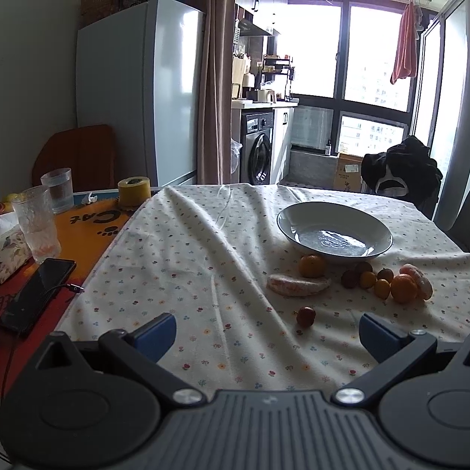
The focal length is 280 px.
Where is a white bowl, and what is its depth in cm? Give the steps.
Pixel: (337, 231)
Endpoints: (276, 220), (391, 243)
Span in pixels = sqrt((391 - 276)**2 + (243 - 220)**2) = 117 px
Actual span ~ 20.4 cm
Distance from the camera = focal length * actual span / span in pixels = 280 * 20.4 / 117 = 48.8 cm
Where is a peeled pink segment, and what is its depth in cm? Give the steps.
Pixel: (287, 285)
Endpoints: (267, 283), (325, 288)
Span in pixels = sqrt((325 - 267)**2 + (288 - 283)**2) = 58 px
Actual span ~ 7.8 cm
Distance from the camera = focal length * actual span / span in pixels = 280 * 7.8 / 58 = 37.7 cm
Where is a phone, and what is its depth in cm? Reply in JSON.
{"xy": [36, 300], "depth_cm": 28.8}
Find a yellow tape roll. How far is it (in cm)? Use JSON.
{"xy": [134, 192], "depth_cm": 57.4}
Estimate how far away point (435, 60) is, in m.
1.474
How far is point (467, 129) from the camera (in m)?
1.061
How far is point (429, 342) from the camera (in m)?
0.080
